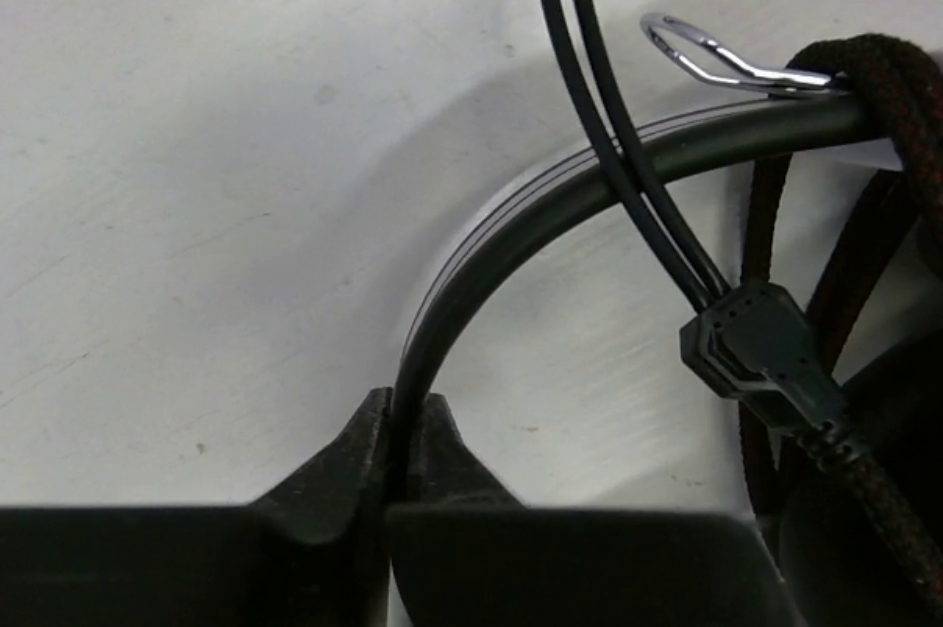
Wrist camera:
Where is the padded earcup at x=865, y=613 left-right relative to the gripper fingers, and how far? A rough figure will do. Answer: 4 in right
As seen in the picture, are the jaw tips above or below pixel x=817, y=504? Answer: above
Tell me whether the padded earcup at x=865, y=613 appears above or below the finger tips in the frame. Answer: below
